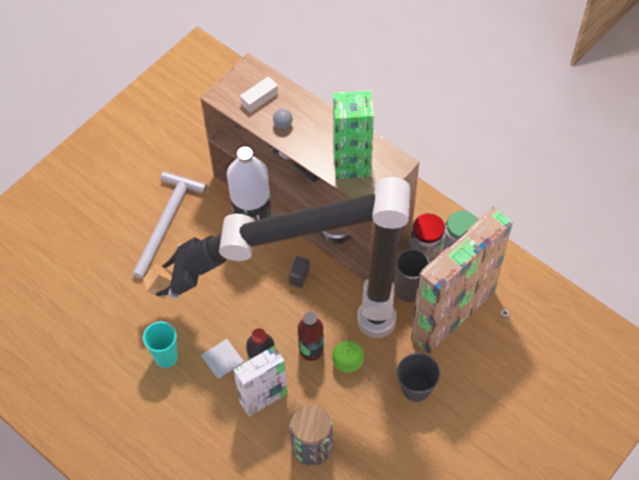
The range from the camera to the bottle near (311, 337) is 2.43 m.
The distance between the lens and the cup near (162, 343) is 2.53 m.
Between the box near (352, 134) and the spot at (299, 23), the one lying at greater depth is the spot at (299, 23).
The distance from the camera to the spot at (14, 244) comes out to 2.69 m.
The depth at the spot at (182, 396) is 2.49 m.
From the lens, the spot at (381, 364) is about 2.52 m away.
